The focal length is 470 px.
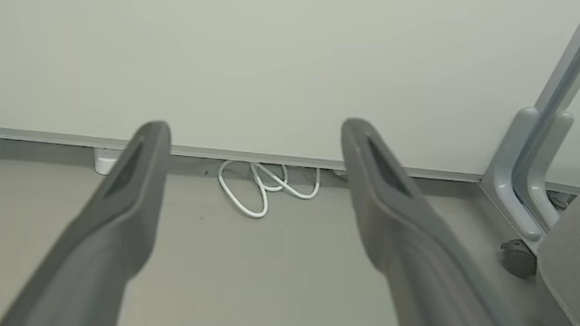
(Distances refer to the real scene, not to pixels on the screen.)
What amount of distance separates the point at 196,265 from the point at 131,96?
28.5cm

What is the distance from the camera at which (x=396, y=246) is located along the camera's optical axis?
0.253 ft

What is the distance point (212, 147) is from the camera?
2.670 ft

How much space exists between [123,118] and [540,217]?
2.590 feet

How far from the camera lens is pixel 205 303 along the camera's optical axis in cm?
67.1

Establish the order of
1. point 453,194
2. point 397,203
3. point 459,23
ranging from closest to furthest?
1. point 397,203
2. point 459,23
3. point 453,194

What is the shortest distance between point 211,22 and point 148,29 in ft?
0.31

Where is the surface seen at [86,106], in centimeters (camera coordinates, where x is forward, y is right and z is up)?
(72.9, -33.0, 9.1)

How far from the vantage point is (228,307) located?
0.68 meters

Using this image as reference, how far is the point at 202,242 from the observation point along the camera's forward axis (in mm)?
753

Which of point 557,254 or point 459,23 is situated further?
point 459,23

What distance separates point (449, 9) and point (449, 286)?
72.9cm

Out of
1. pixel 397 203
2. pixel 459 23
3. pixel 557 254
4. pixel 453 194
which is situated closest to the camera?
pixel 397 203

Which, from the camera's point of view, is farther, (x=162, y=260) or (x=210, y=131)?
(x=210, y=131)

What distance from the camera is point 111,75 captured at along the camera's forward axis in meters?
0.70

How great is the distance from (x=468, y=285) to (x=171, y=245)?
0.71 metres

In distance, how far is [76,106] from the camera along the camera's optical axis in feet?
2.38

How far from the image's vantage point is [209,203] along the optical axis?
82.3 centimetres

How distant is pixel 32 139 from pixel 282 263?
463 mm

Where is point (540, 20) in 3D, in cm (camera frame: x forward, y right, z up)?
(74.3, 41.3, 23.4)

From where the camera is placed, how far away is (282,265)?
2.486 ft

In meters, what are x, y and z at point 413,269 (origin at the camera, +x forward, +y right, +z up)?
(0.072, 0.018, -0.016)
